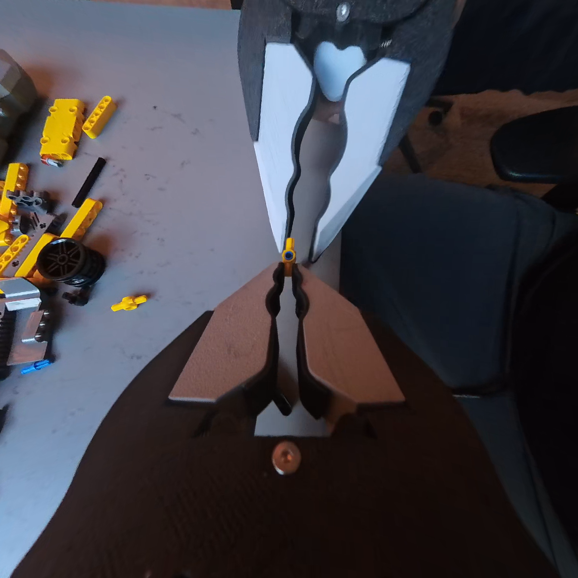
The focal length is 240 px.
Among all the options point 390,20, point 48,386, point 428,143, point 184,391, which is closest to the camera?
point 184,391

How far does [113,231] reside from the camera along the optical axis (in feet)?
0.616

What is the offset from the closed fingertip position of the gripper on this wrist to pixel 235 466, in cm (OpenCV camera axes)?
(-1.0, 5.0, -10.4)

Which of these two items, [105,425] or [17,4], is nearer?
[105,425]

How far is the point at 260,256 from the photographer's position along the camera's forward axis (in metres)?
0.183

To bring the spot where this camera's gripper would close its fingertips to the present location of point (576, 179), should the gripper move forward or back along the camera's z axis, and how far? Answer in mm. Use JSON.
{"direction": "forward", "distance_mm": 97}

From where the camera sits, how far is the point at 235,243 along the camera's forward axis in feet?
0.610

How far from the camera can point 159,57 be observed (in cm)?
23.2

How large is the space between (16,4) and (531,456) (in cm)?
68.1

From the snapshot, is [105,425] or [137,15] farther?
[137,15]

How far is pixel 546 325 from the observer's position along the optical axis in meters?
0.231

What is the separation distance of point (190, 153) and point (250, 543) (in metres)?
0.241

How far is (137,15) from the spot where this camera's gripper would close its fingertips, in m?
0.319

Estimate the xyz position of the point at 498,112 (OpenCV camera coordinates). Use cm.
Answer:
(91.4, -77.2, 105.9)

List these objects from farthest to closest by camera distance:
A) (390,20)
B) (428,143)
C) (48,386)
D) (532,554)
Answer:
(428,143) → (48,386) → (390,20) → (532,554)

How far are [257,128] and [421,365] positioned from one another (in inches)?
5.25

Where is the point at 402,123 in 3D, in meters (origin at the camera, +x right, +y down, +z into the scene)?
(0.053, -0.078, 0.114)

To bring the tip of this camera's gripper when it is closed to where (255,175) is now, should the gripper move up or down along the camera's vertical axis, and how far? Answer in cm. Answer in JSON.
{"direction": "up", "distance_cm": 7.9}

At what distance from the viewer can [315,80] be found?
11.6 cm

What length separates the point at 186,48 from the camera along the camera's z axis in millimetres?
235

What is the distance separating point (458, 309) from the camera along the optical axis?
0.267 m

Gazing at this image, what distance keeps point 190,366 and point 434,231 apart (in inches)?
12.22

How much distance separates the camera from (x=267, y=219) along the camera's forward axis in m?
0.191

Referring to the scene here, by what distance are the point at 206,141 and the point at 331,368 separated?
22.0 cm

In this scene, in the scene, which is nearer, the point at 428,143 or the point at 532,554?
the point at 532,554

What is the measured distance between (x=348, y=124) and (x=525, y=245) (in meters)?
0.283

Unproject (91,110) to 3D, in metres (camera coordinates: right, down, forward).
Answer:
(-0.177, -0.160, 0.217)
